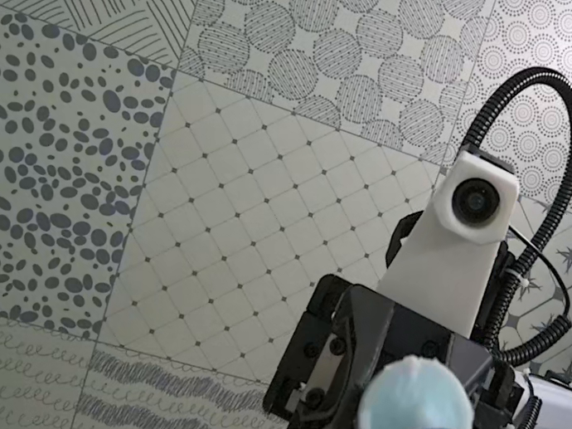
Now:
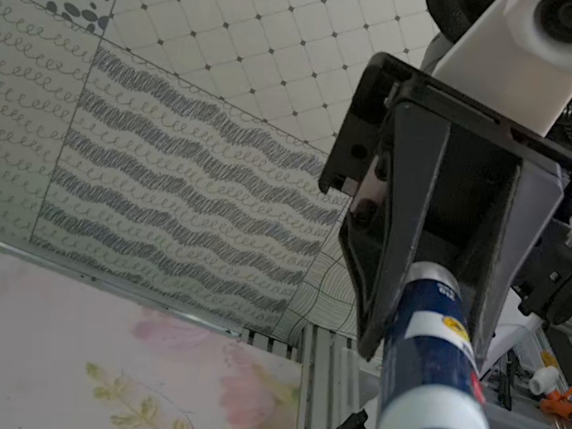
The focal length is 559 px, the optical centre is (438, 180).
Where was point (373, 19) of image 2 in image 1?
[345, 262]
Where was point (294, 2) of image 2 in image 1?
[271, 265]
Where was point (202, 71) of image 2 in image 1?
[193, 349]
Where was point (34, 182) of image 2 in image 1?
out of view
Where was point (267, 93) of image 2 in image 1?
[256, 354]
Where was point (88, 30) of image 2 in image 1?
[83, 337]
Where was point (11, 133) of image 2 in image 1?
out of view
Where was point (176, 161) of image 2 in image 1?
out of view
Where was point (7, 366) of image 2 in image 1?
out of view
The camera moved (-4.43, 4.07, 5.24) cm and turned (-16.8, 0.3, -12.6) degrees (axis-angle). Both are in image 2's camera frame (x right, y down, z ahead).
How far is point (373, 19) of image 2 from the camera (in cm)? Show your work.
Same point in image 1: (345, 262)
Lens distortion: small, but non-square pixels can throw off triangulation
Estimated depth ≈ 70.3 cm
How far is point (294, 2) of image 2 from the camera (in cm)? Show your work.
Same point in image 1: (271, 265)
Lens distortion: small, but non-square pixels can throw off triangulation
Estimated depth ≈ 68.2 cm
